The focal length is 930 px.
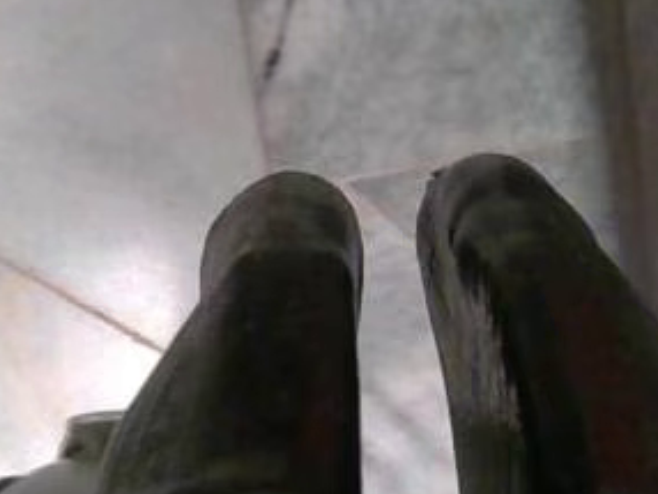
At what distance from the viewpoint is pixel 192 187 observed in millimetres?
654

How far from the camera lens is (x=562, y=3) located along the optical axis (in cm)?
67.7

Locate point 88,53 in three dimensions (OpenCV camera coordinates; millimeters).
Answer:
(-166, -133, 661)

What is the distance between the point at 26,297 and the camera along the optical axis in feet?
2.096

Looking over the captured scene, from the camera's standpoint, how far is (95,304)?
64.1cm

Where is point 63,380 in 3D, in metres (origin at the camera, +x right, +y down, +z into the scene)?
(-0.180, 0.091, 0.637)

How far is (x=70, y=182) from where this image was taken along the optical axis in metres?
0.650

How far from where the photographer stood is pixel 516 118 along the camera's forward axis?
66.8 cm

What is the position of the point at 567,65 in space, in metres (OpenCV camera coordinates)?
(0.171, -0.130, 0.673)

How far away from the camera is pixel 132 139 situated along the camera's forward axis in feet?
2.158

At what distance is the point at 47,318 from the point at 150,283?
73 millimetres

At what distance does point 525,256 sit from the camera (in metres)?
0.075

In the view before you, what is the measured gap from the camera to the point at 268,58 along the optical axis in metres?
0.668
